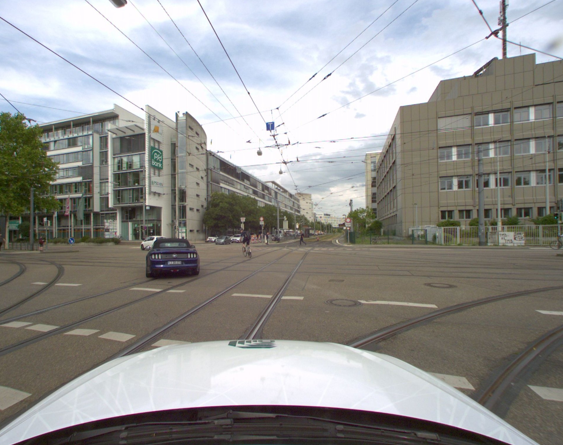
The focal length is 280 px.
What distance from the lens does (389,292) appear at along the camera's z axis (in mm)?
7412

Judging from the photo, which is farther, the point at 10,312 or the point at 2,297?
the point at 2,297

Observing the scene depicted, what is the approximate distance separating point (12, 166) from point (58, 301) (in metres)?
32.9

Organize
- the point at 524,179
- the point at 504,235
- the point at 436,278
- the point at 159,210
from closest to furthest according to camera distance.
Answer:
the point at 436,278 → the point at 504,235 → the point at 524,179 → the point at 159,210

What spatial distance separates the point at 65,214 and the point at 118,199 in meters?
16.8

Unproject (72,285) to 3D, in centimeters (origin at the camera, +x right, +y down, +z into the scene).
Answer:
(-656, 193, 812)

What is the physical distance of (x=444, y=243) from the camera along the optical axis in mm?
32183

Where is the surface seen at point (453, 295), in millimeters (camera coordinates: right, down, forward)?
(4016, 1716, 7256)

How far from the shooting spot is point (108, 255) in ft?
67.1

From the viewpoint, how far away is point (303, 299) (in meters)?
6.48

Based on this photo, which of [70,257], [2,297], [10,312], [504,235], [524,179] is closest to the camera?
[10,312]

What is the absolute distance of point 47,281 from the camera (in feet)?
29.2

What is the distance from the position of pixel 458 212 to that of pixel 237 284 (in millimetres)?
47961

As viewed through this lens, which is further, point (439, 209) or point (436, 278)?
point (439, 209)

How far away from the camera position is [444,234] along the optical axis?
3223 cm

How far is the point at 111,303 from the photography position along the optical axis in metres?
5.92

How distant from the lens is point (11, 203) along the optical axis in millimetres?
26215

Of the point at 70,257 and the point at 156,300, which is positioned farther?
the point at 70,257

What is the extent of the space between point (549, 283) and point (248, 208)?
62.5 meters

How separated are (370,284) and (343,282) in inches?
29.9

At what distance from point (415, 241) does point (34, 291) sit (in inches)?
1598

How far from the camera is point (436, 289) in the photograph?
7933 millimetres

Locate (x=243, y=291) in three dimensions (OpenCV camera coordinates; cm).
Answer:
(-105, 180, 737)
